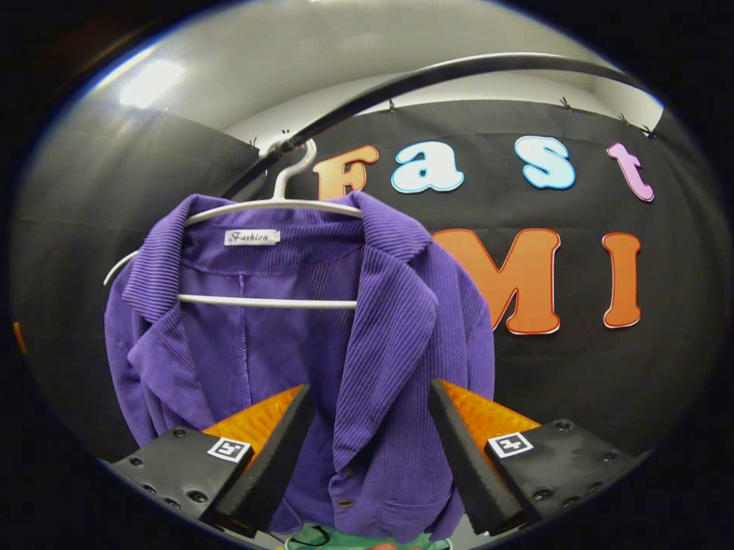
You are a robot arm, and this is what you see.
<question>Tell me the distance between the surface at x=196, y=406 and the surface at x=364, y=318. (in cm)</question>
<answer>They're about 17.5 centimetres apart.</answer>
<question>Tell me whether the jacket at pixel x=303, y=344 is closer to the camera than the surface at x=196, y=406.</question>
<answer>Nope.</answer>
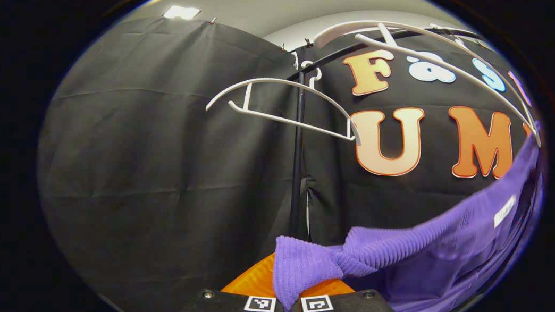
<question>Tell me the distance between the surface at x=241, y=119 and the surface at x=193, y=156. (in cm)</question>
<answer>They're about 26.7 centimetres apart.</answer>
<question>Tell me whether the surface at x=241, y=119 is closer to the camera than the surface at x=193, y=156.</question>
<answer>Nope.</answer>
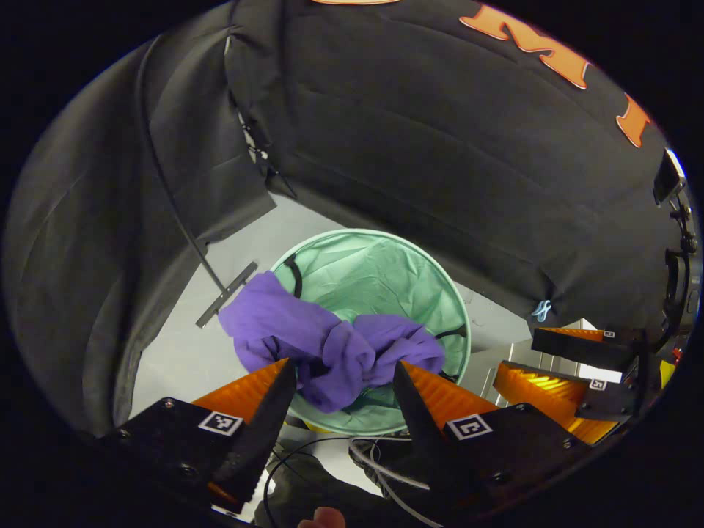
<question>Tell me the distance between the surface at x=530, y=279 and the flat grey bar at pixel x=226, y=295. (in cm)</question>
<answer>They're about 117.1 centimetres apart.</answer>
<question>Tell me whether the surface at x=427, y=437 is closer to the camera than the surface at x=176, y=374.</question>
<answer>Yep.</answer>
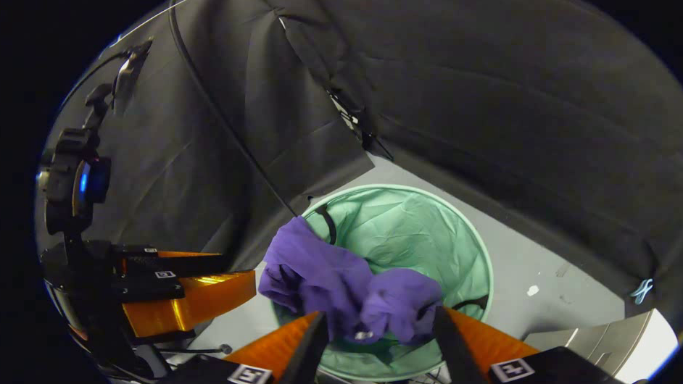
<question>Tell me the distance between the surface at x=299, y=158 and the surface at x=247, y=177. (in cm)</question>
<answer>They're about 26.4 centimetres apart.</answer>
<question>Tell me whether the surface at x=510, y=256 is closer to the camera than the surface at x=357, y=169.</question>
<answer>Yep.</answer>
